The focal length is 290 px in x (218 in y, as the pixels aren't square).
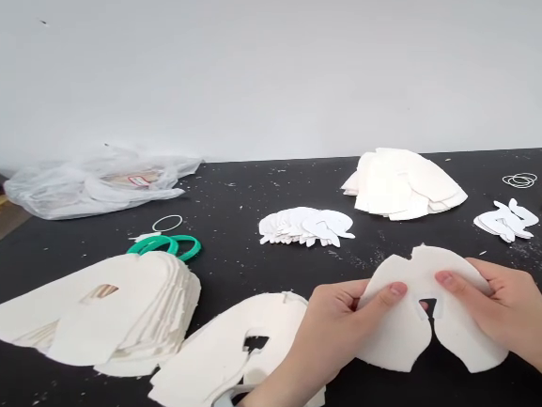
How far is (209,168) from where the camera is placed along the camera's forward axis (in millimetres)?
703

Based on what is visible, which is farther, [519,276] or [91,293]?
[91,293]

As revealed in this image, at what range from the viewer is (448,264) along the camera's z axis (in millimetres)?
207

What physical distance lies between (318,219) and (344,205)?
2.80 inches

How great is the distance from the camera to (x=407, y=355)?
0.207m

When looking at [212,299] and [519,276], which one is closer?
[519,276]

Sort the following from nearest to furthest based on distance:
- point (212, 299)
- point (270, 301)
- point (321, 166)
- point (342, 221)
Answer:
point (270, 301) → point (212, 299) → point (342, 221) → point (321, 166)

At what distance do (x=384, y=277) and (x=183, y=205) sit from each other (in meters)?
0.437

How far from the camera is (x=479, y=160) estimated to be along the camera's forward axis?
0.515 m

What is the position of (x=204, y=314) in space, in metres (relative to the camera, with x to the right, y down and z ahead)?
(-0.072, 0.168, 0.367)

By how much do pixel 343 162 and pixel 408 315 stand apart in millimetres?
479

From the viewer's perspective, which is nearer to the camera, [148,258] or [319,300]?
[319,300]

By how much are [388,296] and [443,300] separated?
0.164 feet

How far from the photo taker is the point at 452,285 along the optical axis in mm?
199

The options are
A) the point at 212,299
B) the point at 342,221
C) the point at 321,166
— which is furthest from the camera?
the point at 321,166

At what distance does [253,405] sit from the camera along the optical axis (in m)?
0.200

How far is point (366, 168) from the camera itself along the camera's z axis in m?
0.470

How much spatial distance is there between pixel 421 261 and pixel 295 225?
0.236 metres

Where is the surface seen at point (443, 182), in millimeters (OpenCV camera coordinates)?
(267, -50, 418)

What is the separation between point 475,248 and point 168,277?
37.6cm

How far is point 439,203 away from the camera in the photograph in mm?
403

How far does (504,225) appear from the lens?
1.132 ft

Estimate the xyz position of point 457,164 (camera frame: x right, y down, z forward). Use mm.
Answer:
(362, -112, 520)
